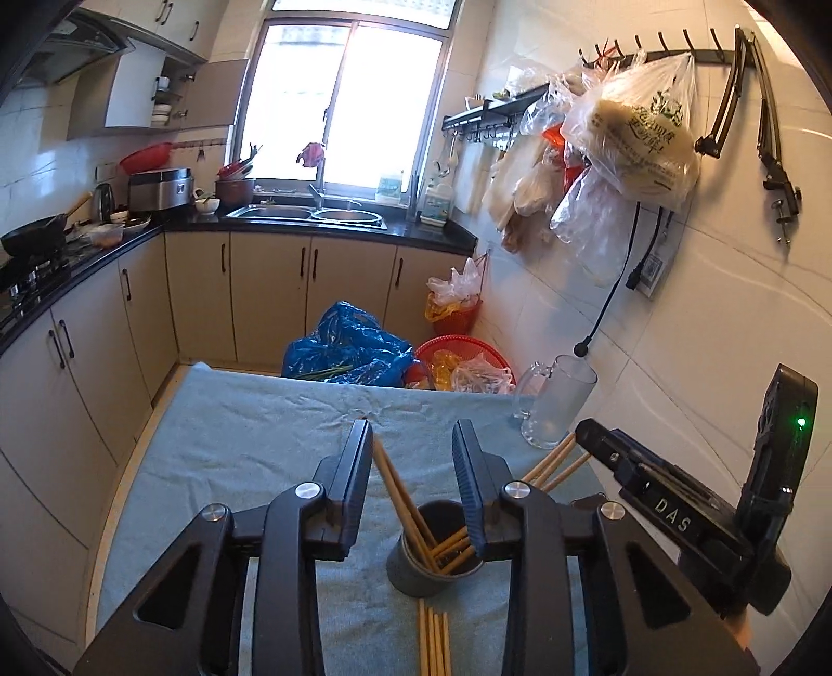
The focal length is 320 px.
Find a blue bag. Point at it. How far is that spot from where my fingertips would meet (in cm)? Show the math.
Where the fingertips would meet: pixel (412, 429), depth ~ 13.1 cm
Blue bag: pixel (348, 336), depth ~ 87.5 cm
Ahead = object depth - fingertip depth = 87.5 - 13.1 = 74.4 cm
Right of the fingertips ~ -18.0 cm
Down from the fingertips ~ -6.2 cm
Straight-line distance = sqrt(ahead**2 + right**2 + down**2) = sqrt(74.4**2 + (-18.0)**2 + (-6.2)**2) = 76.8 cm
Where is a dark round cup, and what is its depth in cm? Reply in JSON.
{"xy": [408, 576], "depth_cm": 24.0}
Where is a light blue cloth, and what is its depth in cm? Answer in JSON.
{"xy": [235, 440], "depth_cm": 38.6}
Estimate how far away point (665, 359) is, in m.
0.466
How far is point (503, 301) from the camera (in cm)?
111.1
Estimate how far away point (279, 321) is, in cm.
140.0
